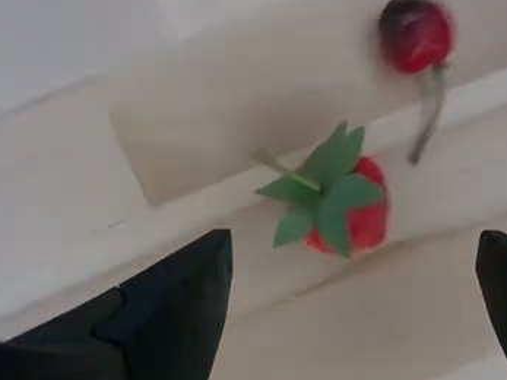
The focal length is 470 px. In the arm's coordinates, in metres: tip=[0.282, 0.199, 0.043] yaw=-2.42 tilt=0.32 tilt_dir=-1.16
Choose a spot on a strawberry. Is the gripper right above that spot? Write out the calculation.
Strawberry: pixel (338, 200)
Spot straight below the gripper: (327, 234)
Error right in the image ≈ 0.004 m
Error up in the image ≈ 0.009 m
Image right, in the arm's axes = (cos(yaw), sin(yaw)) = (cos(-2.42), sin(-2.42)) = (-0.751, -0.661)
Image up, in the arm's axes = (-sin(yaw), cos(yaw)) = (0.661, -0.751)
Move = error right · image right + error up · image up = 0.004 · (-0.751, -0.661) + 0.009 · (0.661, -0.751) = (0.003, -0.009) m
Target = tip + move = (0.282, 0.199) + (0.003, -0.009) = (0.285, 0.190) m
Length of the move = √(0.003² + (-0.009)²) = 0.009 m
Lined up (within 0.02 m)? 0.009 < 0.02, so yes
